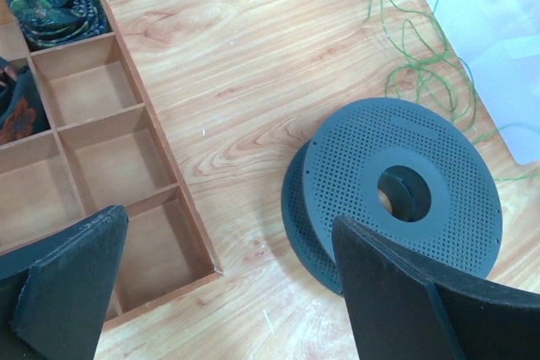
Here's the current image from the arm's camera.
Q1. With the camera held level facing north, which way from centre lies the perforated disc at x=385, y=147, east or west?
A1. east

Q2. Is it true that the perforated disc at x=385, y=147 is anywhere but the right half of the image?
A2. no

